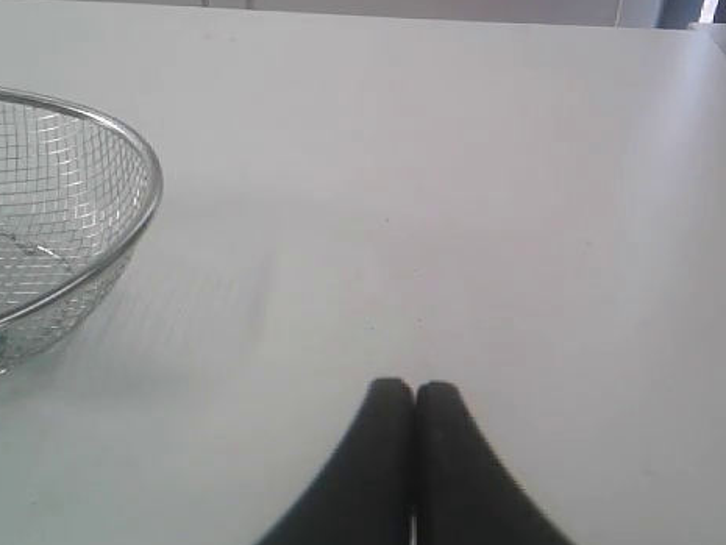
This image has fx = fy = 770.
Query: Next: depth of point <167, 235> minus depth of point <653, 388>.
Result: 3.6 in.
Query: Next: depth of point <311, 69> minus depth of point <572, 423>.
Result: 11.1 in.
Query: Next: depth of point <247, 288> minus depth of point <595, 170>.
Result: -3.5 in.
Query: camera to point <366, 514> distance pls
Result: 3.2 in.
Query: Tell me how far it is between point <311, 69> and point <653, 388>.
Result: 14.9 in.
